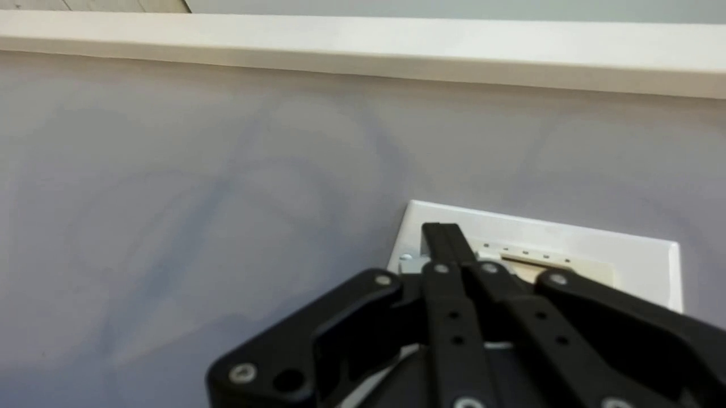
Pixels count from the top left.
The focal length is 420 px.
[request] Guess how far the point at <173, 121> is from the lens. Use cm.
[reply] 27 centimeters or so.
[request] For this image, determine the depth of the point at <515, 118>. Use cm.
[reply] About 22 centimeters.
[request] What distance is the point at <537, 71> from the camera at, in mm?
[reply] I'd estimate 221 millimeters.
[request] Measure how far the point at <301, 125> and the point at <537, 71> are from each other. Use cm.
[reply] Just about 13 centimeters.
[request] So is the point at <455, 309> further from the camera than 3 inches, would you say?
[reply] Yes
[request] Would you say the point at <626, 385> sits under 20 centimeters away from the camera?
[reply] Yes
